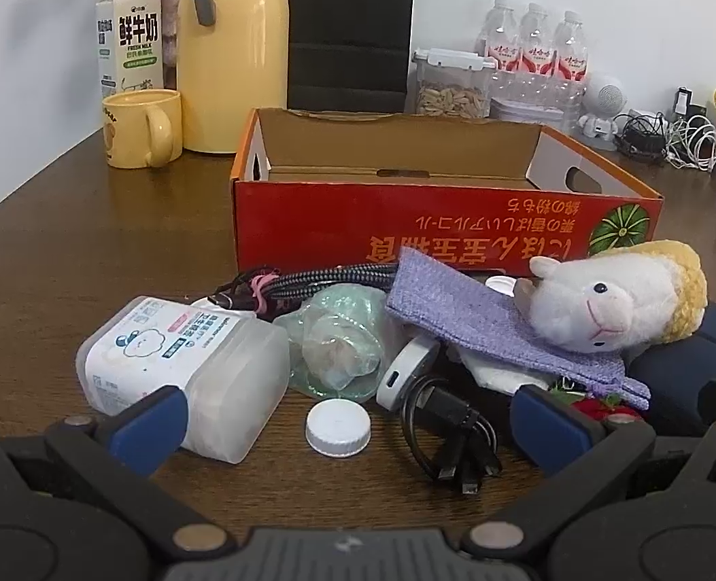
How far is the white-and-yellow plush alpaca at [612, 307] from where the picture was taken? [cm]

21.9 centimeters.

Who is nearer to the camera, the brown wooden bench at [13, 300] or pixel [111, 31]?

The brown wooden bench at [13, 300].

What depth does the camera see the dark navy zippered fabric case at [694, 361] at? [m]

0.245 meters.

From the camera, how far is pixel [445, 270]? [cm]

28.6 centimeters.

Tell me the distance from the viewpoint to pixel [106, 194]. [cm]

46.3 centimeters.

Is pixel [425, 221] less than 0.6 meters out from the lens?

Yes.

